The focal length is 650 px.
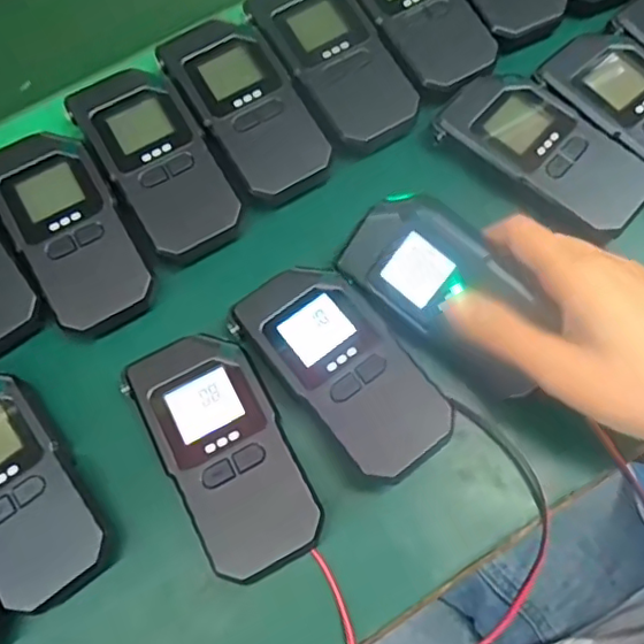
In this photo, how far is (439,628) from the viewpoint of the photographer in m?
0.454

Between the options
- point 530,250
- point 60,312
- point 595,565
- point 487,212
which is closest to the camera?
point 530,250

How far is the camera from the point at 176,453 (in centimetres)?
30.6

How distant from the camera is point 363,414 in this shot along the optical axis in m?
0.306

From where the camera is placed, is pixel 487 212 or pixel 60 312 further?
pixel 487 212

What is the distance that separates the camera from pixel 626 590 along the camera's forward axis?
0.425 metres

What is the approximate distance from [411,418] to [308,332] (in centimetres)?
6.5

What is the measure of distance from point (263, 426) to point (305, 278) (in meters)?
0.078

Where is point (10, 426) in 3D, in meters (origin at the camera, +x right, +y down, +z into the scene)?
(-0.149, 0.050, 0.314)

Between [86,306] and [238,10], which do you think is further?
[238,10]

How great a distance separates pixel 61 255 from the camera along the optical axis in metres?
0.340

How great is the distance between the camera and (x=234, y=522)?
0.293 m

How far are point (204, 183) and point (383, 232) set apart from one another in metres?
0.104

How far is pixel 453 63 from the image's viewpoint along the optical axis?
14.80 inches

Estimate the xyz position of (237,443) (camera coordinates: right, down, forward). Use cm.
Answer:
(-3.9, 5.7, 30.6)

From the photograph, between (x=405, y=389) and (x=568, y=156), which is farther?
(x=568, y=156)

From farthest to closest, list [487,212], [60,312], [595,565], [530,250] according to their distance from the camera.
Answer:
[595,565], [487,212], [60,312], [530,250]

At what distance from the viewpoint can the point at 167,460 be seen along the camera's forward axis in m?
0.305

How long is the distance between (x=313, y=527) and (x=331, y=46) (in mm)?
264

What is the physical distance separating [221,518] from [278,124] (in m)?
0.210

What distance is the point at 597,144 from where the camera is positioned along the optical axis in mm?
354

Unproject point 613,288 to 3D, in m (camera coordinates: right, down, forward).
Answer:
(0.124, -0.014, 0.276)

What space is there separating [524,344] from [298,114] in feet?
0.589
